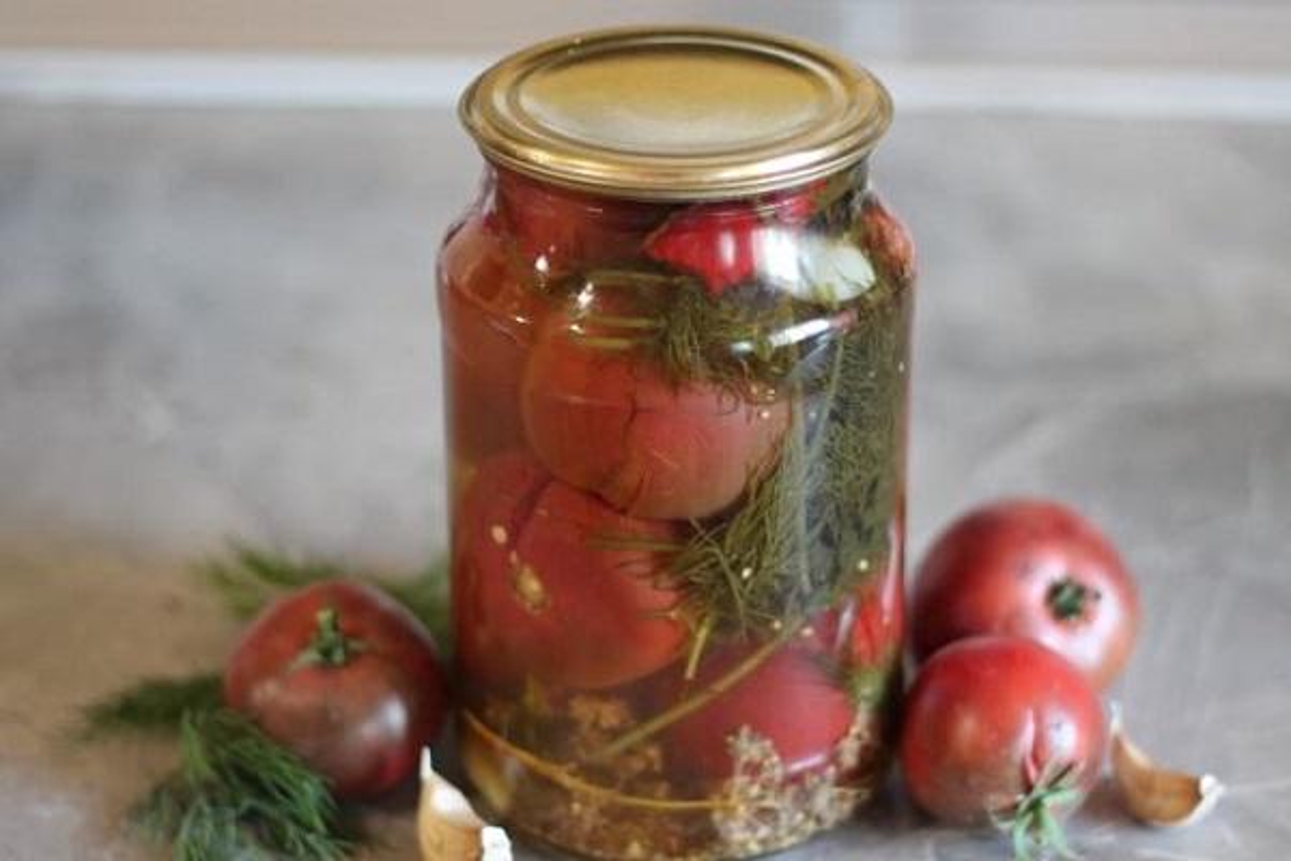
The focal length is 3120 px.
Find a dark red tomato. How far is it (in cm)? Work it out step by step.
Position in the image: (642, 429)
Opposite edges: (523, 384), (756, 472)
Span in pixels = √((756 - 523)² + (472 - 384)²) = 249 px
True span ≈ 4.9 cm
Distance from the camera = focal length · true span / span in pixels = 3120 · 4.9 / 249 = 61.4 cm
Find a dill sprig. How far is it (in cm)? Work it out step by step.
Position in the image: (810, 489)
Opposite edges: (736, 631), (900, 300)
Span in pixels = √((900 - 736)² + (631 - 300)²) = 369 px
True span ≈ 7.5 cm
Distance from the camera = focal length · true span / span in pixels = 3120 · 7.5 / 369 = 63.4 cm
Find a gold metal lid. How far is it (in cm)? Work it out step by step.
Position in the image: (674, 113)
Opposite edges: (459, 113), (889, 113)
Span in pixels = 889 - 459 = 430 px
True span ≈ 8.6 cm
Distance from the camera = focal length · true span / span in pixels = 3120 · 8.6 / 430 = 62.4 cm
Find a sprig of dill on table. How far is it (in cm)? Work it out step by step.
Position in the image: (298, 571)
Opposite edges: (199, 569), (446, 599)
Span in pixels = √((446 - 199)² + (599 - 569)²) = 249 px
True span ≈ 6.1 cm
Distance from the camera = focal length · true span / span in pixels = 3120 · 6.1 / 249 = 76.4 cm
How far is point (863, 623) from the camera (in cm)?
65.5
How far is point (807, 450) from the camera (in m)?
0.627
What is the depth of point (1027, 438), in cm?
83.2
